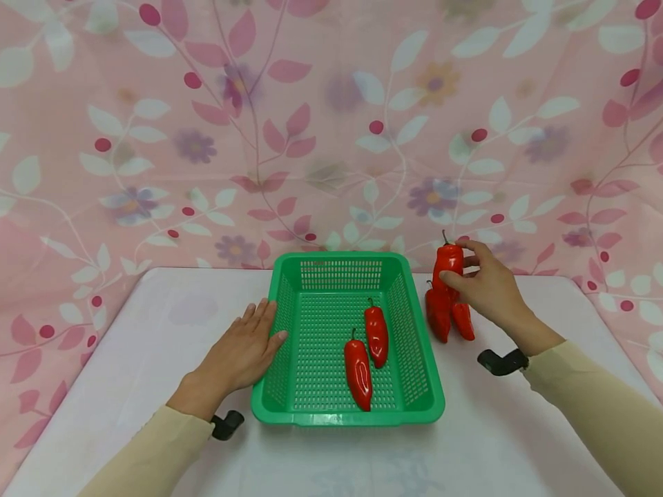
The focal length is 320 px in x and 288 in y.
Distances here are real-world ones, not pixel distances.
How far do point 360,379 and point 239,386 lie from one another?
0.664 ft

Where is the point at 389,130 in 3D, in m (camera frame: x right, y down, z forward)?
(0.093, -0.210, 0.520)

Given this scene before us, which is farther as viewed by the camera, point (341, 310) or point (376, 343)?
point (341, 310)

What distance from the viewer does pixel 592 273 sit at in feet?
2.251

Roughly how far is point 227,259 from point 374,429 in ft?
1.613

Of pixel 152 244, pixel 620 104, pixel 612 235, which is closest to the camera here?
pixel 620 104

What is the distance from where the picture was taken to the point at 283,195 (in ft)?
2.041

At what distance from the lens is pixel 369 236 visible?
2.275 feet

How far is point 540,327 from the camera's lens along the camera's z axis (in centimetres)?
38.9

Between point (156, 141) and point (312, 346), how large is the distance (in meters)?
0.485

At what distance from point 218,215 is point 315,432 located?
1.557ft

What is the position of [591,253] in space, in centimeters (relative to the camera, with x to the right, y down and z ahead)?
(54.3, 1.2, 67.7)

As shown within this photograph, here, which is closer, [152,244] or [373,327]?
[373,327]

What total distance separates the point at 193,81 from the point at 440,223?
507mm

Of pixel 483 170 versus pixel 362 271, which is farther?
pixel 362 271

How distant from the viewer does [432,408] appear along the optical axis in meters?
0.429

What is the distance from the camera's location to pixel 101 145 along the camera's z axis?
51.1cm

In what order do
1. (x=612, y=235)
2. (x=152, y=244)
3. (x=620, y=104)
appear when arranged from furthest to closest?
1. (x=152, y=244)
2. (x=612, y=235)
3. (x=620, y=104)

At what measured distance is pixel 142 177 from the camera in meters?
0.590

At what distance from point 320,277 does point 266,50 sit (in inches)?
17.67

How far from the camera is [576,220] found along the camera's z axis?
0.643m

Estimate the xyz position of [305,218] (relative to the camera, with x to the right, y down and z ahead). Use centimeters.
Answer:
(-5.2, -6.8, 65.7)

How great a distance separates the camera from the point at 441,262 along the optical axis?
1.737 ft
